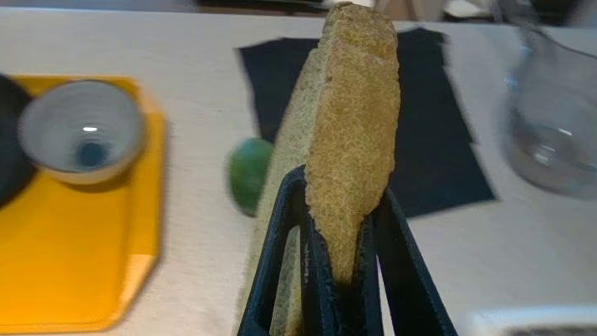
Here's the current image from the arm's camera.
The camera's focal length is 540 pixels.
Q1. In terms of distance from the camera, does the spot at pixel (10,105) exceed the spot at pixel (369,170)? Yes or no?
A1. Yes

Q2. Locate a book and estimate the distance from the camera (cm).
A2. I can't spot any book.

Q3. Can you see the bread? Yes or no?
A3. Yes

